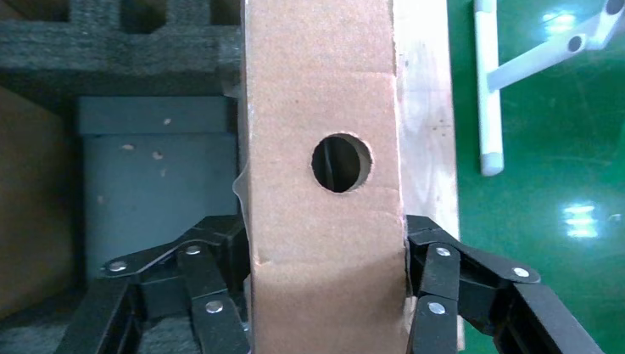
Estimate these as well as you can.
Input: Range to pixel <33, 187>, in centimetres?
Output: I'd say 36.3 centimetres.
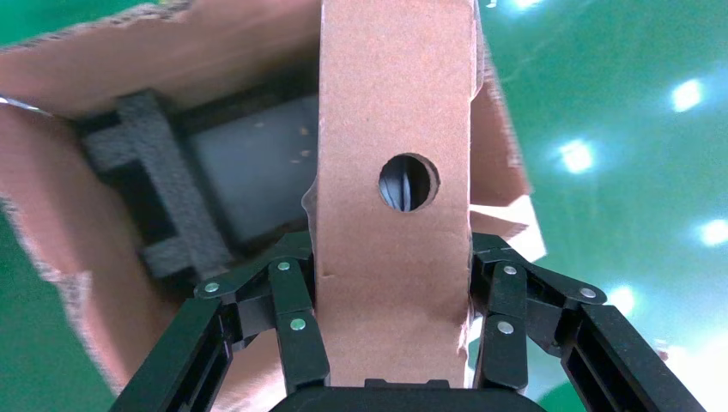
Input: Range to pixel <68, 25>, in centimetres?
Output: I'd say 45.0 centimetres.
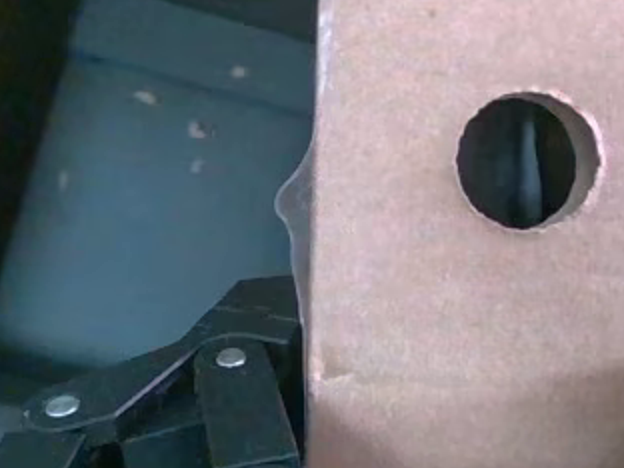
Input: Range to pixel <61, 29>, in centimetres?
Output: I'd say 49.6 centimetres.
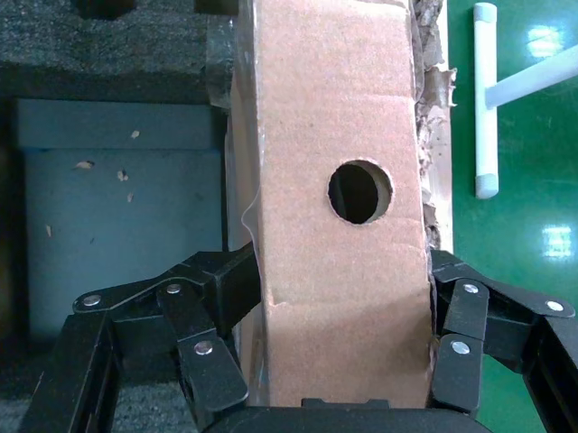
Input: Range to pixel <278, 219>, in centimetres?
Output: I'd say 11.3 centimetres.
